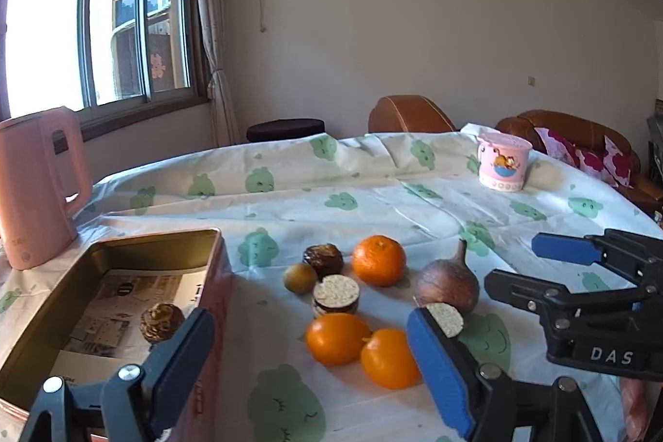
To place the dark wrinkled fruit located at 162,322 at the mandarin, which direction across the image would it travel, left or right? right
The brown pear-shaped fruit located at 446,284 remains still. In the picture, must the pink cartoon cup travel down or up to get to it? down
Moving the dark wrinkled fruit located at 162,322 horizontally to reach the brown pear-shaped fruit located at 446,284: right or left? right
From the camera's view, to reach the small green fruit located at 300,277, which way must the brown pear-shaped fruit located at 446,284 travel horizontally? left
When the brown pear-shaped fruit located at 446,284 is the comparison point, does the pink cartoon cup sit farther from the camera or closer to it? farther
left or right: which way should the pink cartoon cup move to be centred horizontally in the shot? left
how far and which way, in camera directions (left/right, up/down, forward/back), is the small green fruit located at 300,277 from the dark dried fruit located at 323,259? Answer in metres. left by 0.019, down by 0.013, back by 0.019
